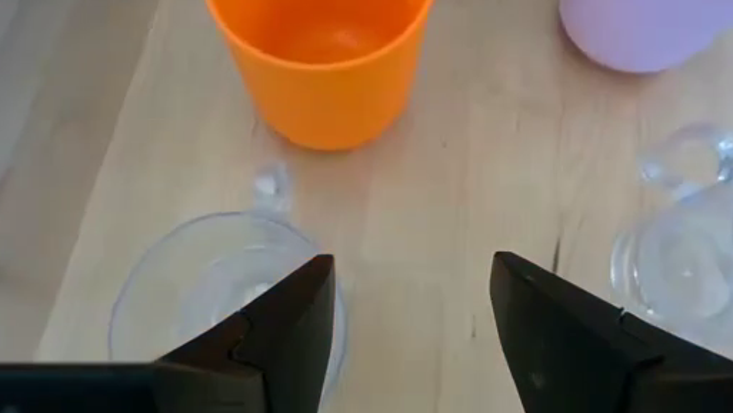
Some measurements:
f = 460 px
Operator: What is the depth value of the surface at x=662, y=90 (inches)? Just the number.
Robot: 10.4
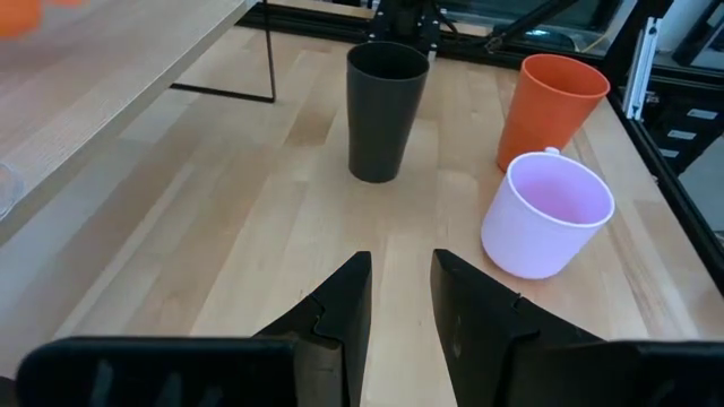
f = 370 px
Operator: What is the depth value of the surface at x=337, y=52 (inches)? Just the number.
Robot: 24.7
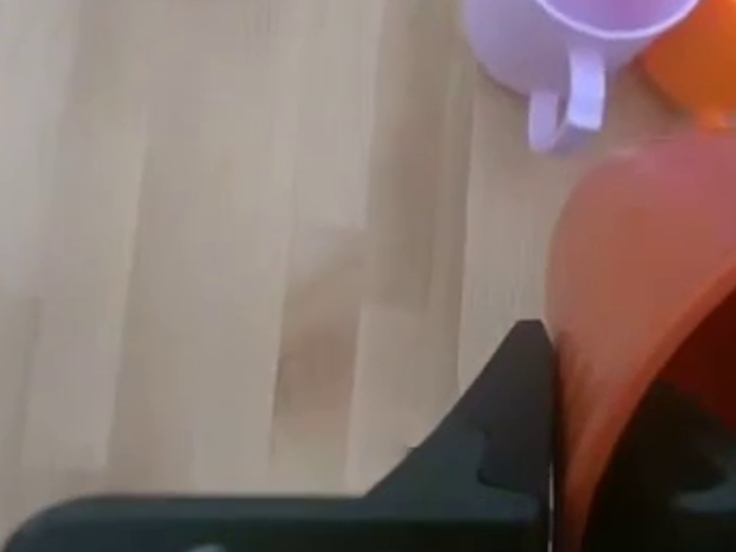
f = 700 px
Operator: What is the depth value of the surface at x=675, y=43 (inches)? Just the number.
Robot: 11.1
